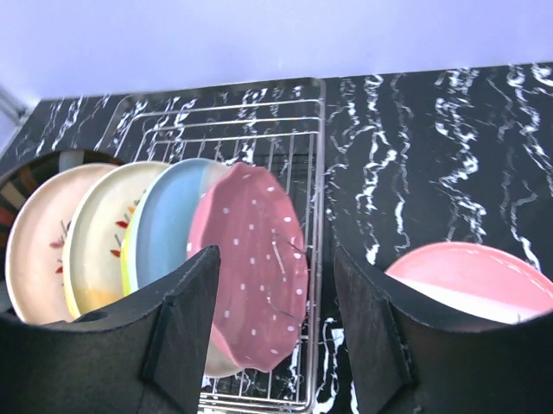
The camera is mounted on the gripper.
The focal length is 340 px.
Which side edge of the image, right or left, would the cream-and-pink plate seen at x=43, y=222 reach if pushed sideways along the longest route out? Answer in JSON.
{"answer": "right"}
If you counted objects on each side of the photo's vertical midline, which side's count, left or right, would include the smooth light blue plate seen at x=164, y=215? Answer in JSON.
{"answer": "left"}
